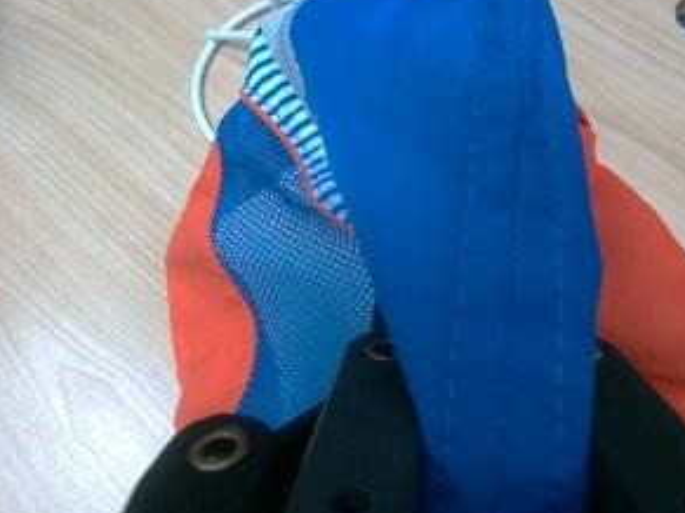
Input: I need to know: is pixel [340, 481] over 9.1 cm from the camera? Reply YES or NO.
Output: NO.
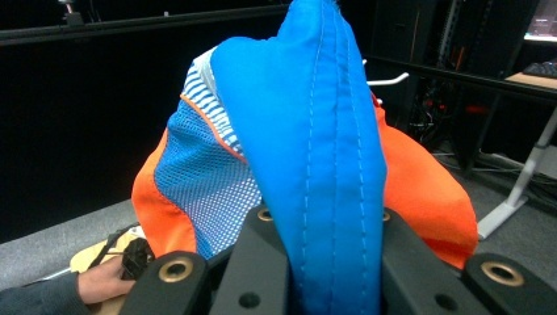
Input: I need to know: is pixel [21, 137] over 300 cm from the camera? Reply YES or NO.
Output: NO.
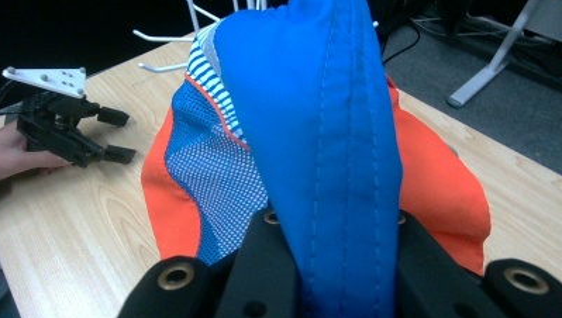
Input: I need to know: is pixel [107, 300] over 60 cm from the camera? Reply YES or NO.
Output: NO.
